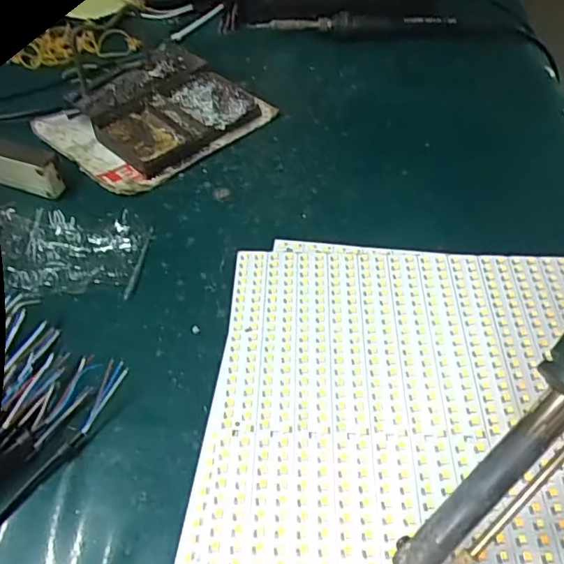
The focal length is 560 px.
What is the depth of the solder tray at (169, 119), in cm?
42.6
